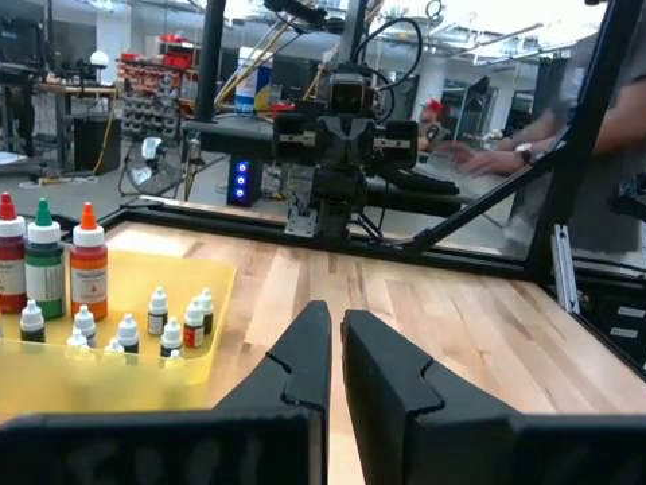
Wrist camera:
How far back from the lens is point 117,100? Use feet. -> approximately 11.5 feet
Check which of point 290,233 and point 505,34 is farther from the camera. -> point 505,34
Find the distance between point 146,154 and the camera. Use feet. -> approximately 10.9 feet
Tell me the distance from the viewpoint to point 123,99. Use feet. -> approximately 11.5 feet
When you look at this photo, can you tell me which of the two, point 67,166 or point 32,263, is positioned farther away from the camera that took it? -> point 67,166
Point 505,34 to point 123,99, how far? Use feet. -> approximately 9.7 feet
